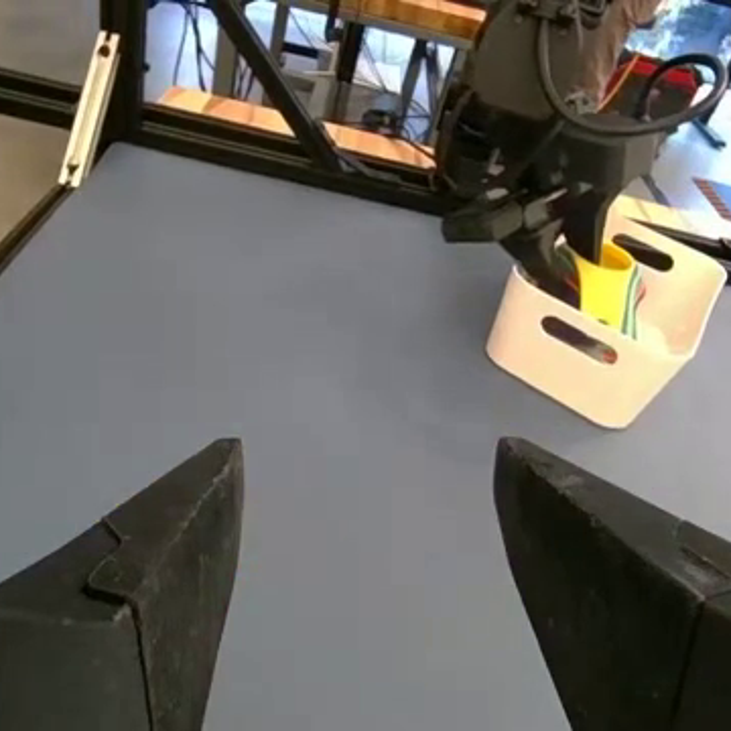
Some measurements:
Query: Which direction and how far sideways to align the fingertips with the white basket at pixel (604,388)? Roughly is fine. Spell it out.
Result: Right: one hundred eighty-six millimetres.
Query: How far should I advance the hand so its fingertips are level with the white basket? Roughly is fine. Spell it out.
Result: Three hundred forty-four millimetres.
